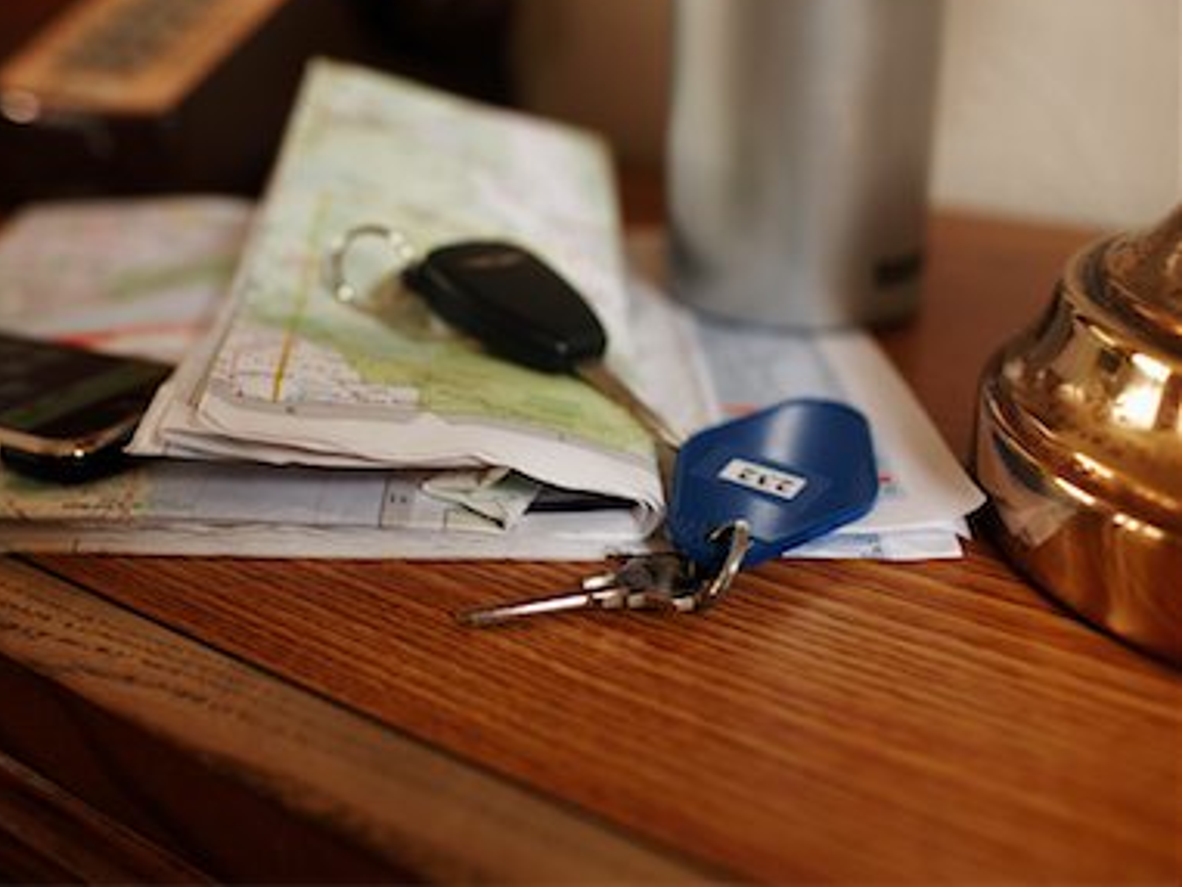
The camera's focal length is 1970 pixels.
> What is the distance between the metal key @ (x=634, y=584) and the paper document @ (x=389, y=361), measured point to point? Report lengths in centimeters. Use a full sentence.
The distance of the metal key @ (x=634, y=584) from the paper document @ (x=389, y=361) is about 10.4cm.
> Quick check: how far is the blue keychain tag @ (x=774, y=479) from the black key fob @ (x=510, y=305)? Report lengths in centimeters. Use a full sentence.
Measured in 3D, the distance from the blue keychain tag @ (x=774, y=479) to the black key fob @ (x=510, y=305) is 9.7cm.
> Find the distance between the metal key @ (x=634, y=584) and the camera. Report lengths in centimeters. Use a full sentence.
The metal key @ (x=634, y=584) lies at roughly 48.3cm from the camera.
> How far does the paper document @ (x=389, y=361) lie from the point of view of this shot? Report lengths in centimeters. Use a full sentence.
The depth of the paper document @ (x=389, y=361) is 54.4cm.
> Does the key ring @ (x=730, y=562) fall at a range of less than 30cm from the camera? (Y/N)
N
> Estimate depth: the point at (x=1152, y=714). Report lengths in centimeters. Use a full sentence.
The camera is separated from the point at (x=1152, y=714) by 44.7cm.
